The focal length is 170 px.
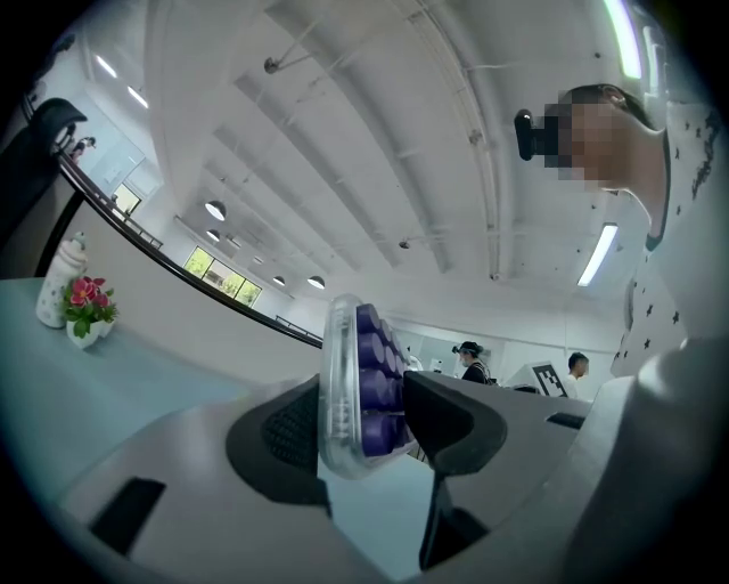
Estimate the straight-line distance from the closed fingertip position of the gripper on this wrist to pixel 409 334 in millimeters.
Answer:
5662

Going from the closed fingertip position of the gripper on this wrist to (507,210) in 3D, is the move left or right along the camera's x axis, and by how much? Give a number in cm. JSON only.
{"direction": "right", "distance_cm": 187.4}

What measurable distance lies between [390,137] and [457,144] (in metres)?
0.878

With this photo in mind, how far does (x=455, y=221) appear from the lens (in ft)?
8.798

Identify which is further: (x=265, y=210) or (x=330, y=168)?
(x=265, y=210)

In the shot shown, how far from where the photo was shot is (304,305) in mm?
6416

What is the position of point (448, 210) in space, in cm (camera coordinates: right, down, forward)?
(136.9, -130.5, 254.8)

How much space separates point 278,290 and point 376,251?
15.285 feet

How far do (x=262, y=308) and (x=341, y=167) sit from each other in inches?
235.54

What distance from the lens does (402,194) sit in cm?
244.6

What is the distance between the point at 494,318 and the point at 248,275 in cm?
763.0

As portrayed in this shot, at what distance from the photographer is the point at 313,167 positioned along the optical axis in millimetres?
2614

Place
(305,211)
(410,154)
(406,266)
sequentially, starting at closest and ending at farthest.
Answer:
(410,154), (305,211), (406,266)

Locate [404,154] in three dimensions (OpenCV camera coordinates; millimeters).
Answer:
(543, -1856, 1988)

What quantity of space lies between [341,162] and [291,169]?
1194 millimetres

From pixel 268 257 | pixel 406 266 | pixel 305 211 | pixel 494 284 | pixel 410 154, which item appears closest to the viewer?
pixel 410 154

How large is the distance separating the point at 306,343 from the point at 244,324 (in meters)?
0.299

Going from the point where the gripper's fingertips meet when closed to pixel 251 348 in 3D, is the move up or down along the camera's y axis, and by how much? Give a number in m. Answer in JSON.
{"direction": "down", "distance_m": 0.172}

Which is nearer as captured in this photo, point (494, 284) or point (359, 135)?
point (359, 135)

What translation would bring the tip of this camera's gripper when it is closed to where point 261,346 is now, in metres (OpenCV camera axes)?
(-0.415, 0.170, 0.487)

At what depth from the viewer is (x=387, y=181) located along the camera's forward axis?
2580 mm

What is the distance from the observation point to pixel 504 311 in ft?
9.141

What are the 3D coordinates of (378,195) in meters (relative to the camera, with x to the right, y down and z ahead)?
(0.243, -1.720, 2.930)

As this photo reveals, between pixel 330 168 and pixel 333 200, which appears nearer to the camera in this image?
pixel 330 168

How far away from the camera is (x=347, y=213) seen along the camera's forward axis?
360.5 centimetres

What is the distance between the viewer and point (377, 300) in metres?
4.662

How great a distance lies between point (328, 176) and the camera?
2.836 metres
